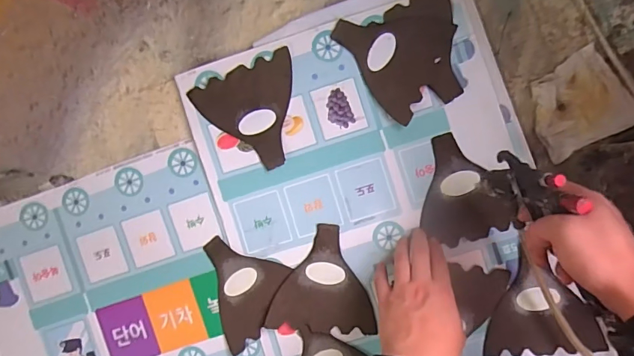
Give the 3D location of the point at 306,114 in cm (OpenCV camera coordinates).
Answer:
(-1.3, -8.1, 54.6)

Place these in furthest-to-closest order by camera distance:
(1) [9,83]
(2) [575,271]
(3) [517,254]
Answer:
1. (3) [517,254]
2. (1) [9,83]
3. (2) [575,271]

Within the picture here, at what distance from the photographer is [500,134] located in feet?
1.74

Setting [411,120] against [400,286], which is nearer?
[400,286]

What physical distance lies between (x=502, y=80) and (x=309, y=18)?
0.25 metres

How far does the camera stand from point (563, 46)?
0.53 metres

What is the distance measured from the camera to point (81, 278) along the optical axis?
0.59m

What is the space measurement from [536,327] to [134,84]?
599 mm

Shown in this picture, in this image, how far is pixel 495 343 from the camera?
20.91 inches

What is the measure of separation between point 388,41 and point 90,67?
36.6 centimetres

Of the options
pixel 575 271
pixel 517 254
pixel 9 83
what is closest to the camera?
pixel 575 271

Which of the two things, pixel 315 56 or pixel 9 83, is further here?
pixel 315 56

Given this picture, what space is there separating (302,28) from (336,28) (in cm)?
4.4

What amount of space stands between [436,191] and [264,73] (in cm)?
26.4

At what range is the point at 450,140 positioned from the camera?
537 millimetres

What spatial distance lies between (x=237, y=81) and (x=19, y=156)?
271 mm

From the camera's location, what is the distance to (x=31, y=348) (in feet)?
1.99

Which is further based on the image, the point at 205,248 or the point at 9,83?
the point at 205,248

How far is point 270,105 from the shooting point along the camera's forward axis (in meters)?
0.55

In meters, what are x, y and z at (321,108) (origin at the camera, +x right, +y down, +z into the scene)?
(0.005, -0.089, 0.546)

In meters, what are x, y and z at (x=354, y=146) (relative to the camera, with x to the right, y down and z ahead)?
(0.048, -0.041, 0.547)

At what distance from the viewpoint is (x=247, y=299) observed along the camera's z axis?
0.56 meters

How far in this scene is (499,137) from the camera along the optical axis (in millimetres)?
530
